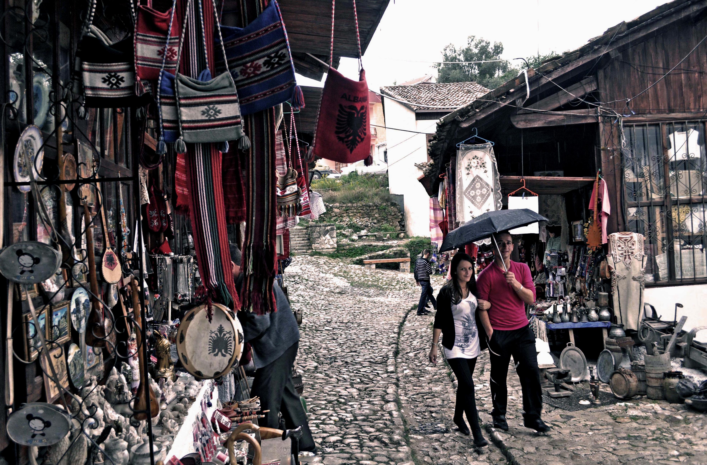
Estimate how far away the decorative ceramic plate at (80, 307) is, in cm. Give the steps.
Edge pixels: (80, 287), (80, 332)
Physical size ≈ 23.4 cm
Size in the image = 332 − 287 = 45 px
Focal length ≈ 530 px
Distance from the camera = focal length × physical size / size in the image = 530 × 23.4 / 45 = 275.6 cm
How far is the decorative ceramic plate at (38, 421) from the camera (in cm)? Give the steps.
Edge pixels: (6, 424), (70, 424)
Physical size ≈ 25.6 cm
Size in the image = 70 − 6 = 64 px
Distance from the camera = focal length × physical size / size in the image = 530 × 25.6 / 64 = 212.0 cm
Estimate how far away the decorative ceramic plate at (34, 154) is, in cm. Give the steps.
Edge pixels: (28, 125), (28, 191)
Physical size ≈ 29.2 cm
Size in the image = 191 − 125 = 66 px
Distance from the camera = focal length × physical size / size in the image = 530 × 29.2 / 66 = 234.5 cm
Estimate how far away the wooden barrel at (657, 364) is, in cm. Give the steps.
Edge pixels: (644, 362), (670, 362)
Physical size ≈ 31.1 cm
Size in the image = 670 − 644 = 26 px
Distance from the camera = focal length × physical size / size in the image = 530 × 31.1 / 26 = 634.0 cm
